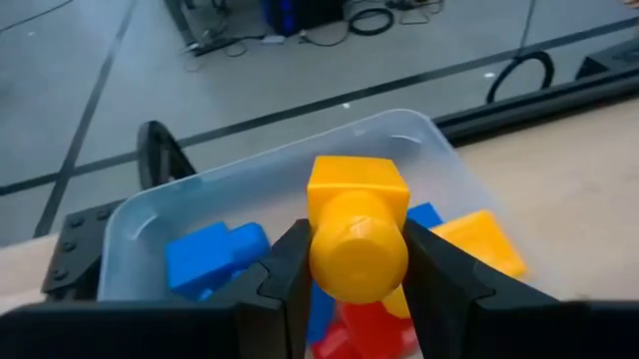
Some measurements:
Checking: how far is point (308, 115) from my camera right now?
Answer: The depth is 1.63 metres.
Hey, which is nearer the camera, point (1, 154) or point (298, 316)?
Answer: Point (298, 316) is nearer the lens.
Please tell me whether point (145, 77) or point (94, 254) is farther from the camera.
Answer: Point (145, 77), I'd say.
What distance separates point (250, 286) from the camera?
Answer: Roughly 0.06 metres.
What's the distance from my viewpoint to point (469, 90)?
Answer: About 1.55 metres from the camera.
How far is point (94, 254) located from point (308, 115)?
Answer: Close to 1.47 metres.
